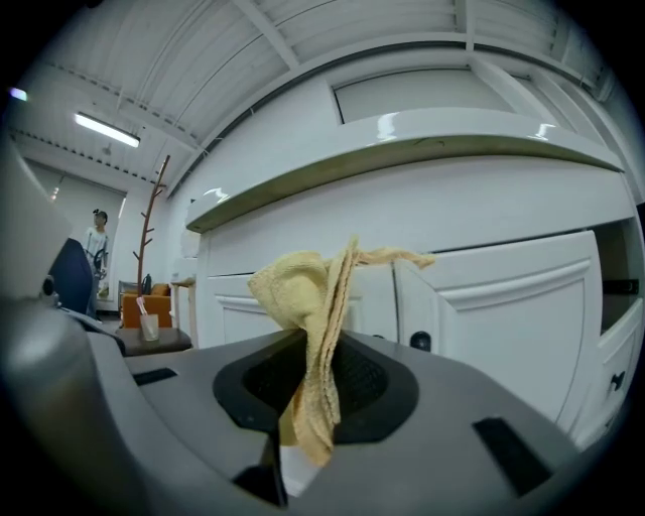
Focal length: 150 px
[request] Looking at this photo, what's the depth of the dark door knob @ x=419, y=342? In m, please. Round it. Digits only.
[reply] 0.10
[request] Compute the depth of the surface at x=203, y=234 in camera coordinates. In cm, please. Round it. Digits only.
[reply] 27
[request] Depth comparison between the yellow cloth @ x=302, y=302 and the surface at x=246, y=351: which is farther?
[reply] yellow cloth @ x=302, y=302
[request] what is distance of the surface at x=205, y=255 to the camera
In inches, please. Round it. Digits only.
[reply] 10
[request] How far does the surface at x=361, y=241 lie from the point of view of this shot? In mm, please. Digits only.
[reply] 135
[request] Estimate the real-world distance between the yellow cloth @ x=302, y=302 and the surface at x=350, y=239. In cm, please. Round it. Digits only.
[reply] 7
